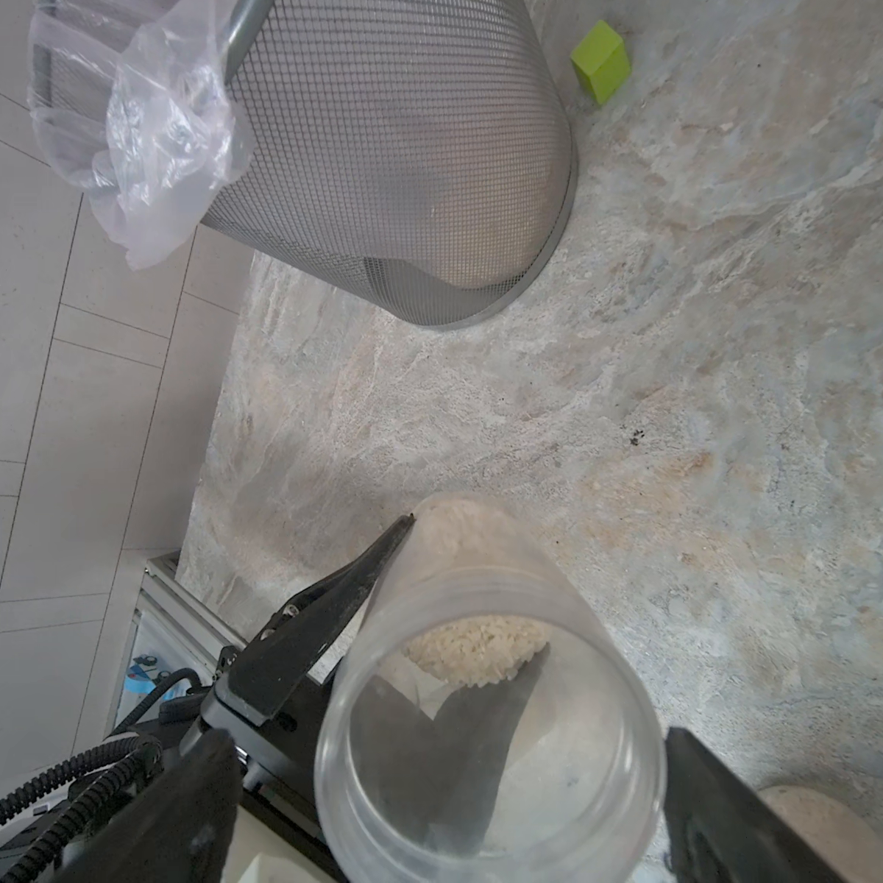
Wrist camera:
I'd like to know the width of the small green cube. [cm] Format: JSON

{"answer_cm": 4.4}

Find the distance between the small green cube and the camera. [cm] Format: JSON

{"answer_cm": 37.0}

